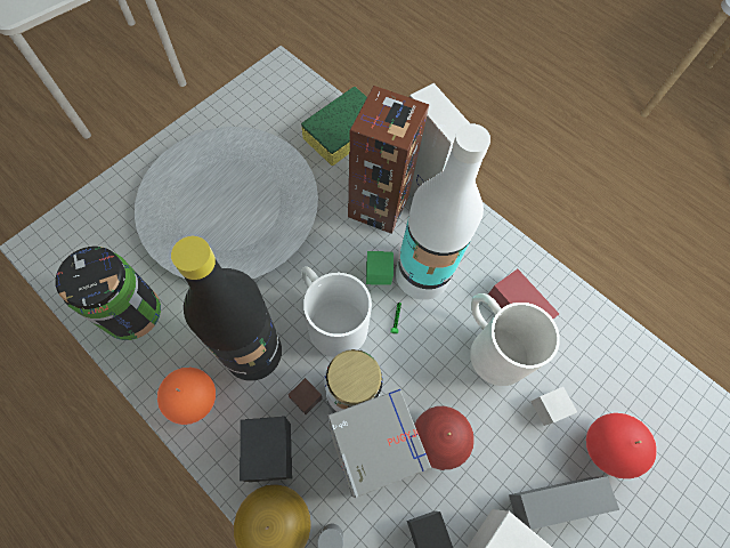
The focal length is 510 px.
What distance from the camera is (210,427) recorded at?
62.9 cm

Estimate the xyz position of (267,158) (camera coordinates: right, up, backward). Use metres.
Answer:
(-0.149, 0.177, -0.776)

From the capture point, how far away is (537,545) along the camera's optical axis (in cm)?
53.4

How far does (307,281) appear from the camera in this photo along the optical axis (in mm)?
666

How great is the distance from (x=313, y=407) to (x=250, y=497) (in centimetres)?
13.0

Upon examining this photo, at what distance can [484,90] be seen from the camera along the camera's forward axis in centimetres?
188.8

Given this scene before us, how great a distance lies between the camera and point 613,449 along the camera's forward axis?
58.2 centimetres

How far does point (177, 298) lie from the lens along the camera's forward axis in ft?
2.27

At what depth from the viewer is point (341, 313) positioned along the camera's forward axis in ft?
2.26

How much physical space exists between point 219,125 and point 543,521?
704mm

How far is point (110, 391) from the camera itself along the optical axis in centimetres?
141.2

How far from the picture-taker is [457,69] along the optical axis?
192.5cm

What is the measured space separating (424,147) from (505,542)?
0.46 meters

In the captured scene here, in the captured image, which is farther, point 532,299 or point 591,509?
point 532,299

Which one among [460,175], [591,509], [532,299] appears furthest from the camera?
[532,299]

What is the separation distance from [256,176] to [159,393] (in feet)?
1.13

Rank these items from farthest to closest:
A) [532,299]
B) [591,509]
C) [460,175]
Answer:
[532,299] → [591,509] → [460,175]

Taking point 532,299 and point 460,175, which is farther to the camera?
point 532,299

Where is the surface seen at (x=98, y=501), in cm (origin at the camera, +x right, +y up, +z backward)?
(-68.7, -58.6, -130.2)

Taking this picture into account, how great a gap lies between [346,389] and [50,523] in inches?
46.98

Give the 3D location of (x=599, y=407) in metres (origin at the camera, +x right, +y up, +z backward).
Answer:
(0.297, -0.168, -0.660)

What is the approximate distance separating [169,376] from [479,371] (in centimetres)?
38.2
